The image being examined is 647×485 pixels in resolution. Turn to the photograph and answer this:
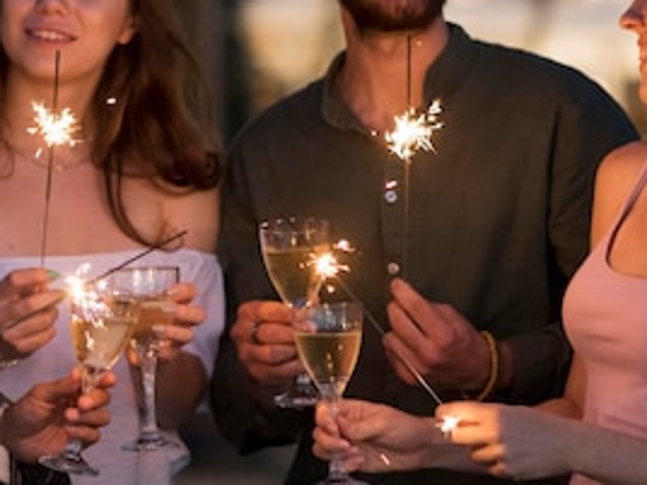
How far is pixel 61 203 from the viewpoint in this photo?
15.0ft

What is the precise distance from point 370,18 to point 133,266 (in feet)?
2.29

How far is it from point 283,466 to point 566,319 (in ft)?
31.3

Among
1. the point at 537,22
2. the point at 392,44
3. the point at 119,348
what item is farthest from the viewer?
the point at 537,22

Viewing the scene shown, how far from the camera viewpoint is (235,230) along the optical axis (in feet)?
15.8

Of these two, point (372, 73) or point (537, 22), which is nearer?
point (372, 73)

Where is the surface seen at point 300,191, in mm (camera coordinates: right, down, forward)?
(-45, -99, 4810)

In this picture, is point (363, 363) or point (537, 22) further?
point (537, 22)

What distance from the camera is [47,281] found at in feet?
13.4

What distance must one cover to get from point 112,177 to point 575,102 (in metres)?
0.90

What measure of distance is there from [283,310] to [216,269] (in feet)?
1.46

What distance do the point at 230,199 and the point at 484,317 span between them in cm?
55

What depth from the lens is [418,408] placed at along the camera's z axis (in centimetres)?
472

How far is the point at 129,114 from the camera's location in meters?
4.72

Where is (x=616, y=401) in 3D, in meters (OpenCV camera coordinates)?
(0.47, 0.25, 3.96)

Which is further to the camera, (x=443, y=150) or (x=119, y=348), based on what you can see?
(x=443, y=150)

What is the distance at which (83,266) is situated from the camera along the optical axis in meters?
4.46

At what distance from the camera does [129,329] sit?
3999 mm

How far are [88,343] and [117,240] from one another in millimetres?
583

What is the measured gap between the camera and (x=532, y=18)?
72.9 ft

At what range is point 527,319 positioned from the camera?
473 cm

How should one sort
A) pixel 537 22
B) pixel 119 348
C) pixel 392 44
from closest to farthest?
pixel 119 348, pixel 392 44, pixel 537 22

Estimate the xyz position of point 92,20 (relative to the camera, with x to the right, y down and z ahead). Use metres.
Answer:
(-0.43, -0.41, 4.53)
